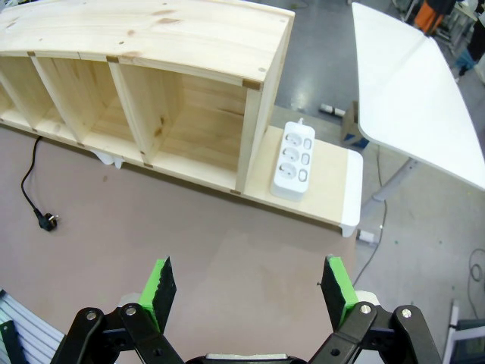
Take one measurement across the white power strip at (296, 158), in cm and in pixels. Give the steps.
Physical size ~ 6.9 cm
Edge pixels: (278, 155), (310, 162)
Apparent size = sqrt((310 - 278)**2 + (162 - 155)**2) = 33 px
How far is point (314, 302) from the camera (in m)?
0.499
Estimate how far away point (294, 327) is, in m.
0.474
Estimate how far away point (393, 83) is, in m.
0.910
